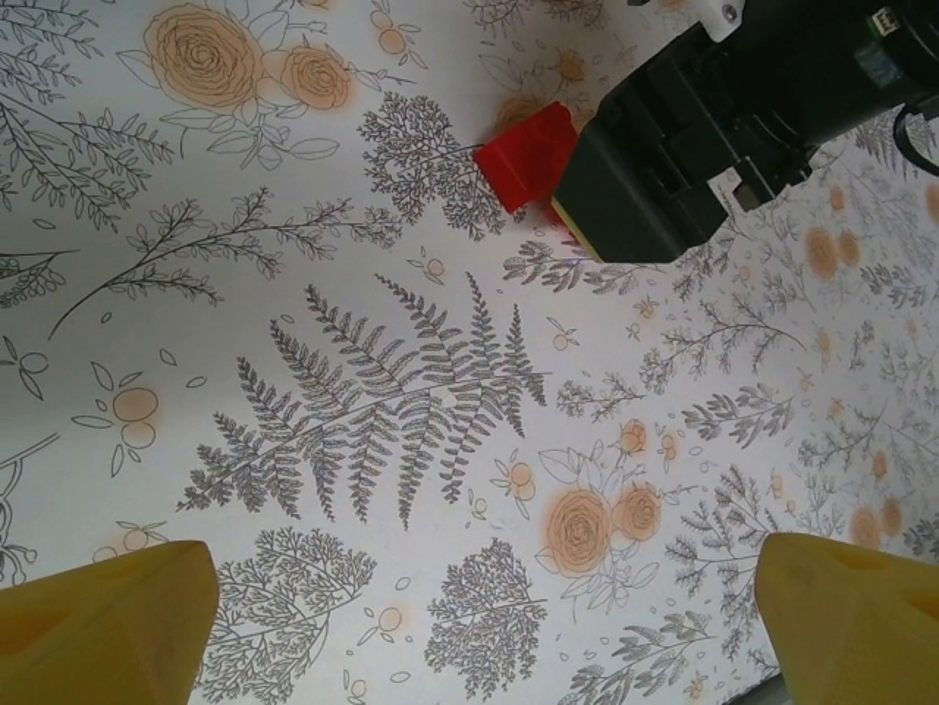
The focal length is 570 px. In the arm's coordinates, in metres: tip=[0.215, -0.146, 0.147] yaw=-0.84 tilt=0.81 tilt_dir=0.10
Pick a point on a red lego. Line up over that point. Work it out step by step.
Red lego: pixel (523, 162)
Where the gripper would land: (291, 505)
Error right in the picture ≈ 0.092 m
Error up in the picture ≈ 0.148 m
Picture right, in the arm's axes = (cos(yaw), sin(yaw)) = (cos(-0.84), sin(-0.84)) = (0.667, -0.745)
Picture up, in the arm's axes = (-sin(yaw), cos(yaw)) = (0.745, 0.667)
Move = error right × picture right + error up × picture up = 0.092 × (0.667, -0.745) + 0.148 × (0.745, 0.667) = (0.172, 0.030) m
Target = tip + move = (0.215, -0.146) + (0.172, 0.030) = (0.387, -0.116) m
Distance to move = √(0.172² + 0.030²) = 0.175 m
Lined up before the move (within 0.02 m)? 0.175 ≥ 0.02, so no
